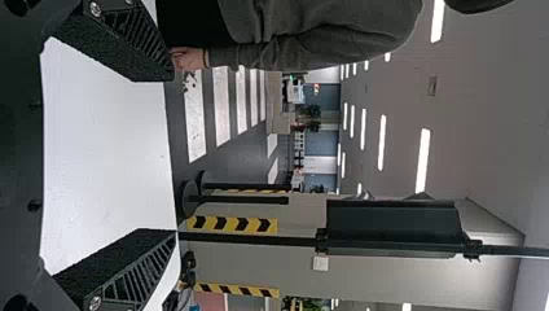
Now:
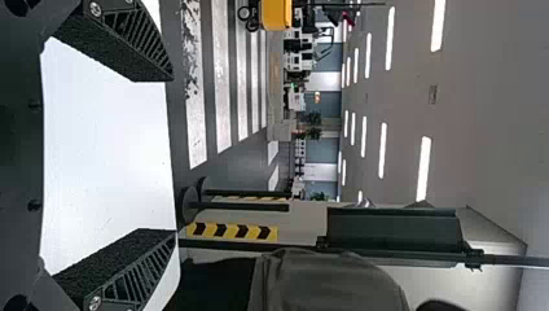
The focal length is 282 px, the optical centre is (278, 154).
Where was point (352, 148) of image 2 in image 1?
[352, 140]
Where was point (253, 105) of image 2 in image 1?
[252, 98]
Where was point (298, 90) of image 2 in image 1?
[297, 82]
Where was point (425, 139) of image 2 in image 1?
[424, 131]
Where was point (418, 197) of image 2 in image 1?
[418, 189]
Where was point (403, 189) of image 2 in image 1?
[402, 181]
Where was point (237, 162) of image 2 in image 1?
[237, 155]
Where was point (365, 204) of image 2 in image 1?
[365, 196]
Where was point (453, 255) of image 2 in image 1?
[453, 246]
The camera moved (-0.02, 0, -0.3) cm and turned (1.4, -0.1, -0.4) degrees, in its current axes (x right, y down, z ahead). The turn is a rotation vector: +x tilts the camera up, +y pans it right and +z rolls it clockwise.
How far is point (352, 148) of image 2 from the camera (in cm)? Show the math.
In image 1: (352, 140)
Lens distortion: small
Without the rotation = (352, 140) rotated by (-1.4, 0.1, 0.4) degrees = (353, 147)
Shift in x = 353 - 352 = 1 px, too small to triangulate
Depth ≈ 973.6 cm
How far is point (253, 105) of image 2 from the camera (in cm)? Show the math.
In image 1: (252, 98)
Lens distortion: small
Without the rotation = (252, 98) rotated by (-1.4, 0.1, 0.4) degrees = (253, 105)
Shift in x = 253 - 253 = 0 px, too small to triangulate
Depth ≈ 503.1 cm
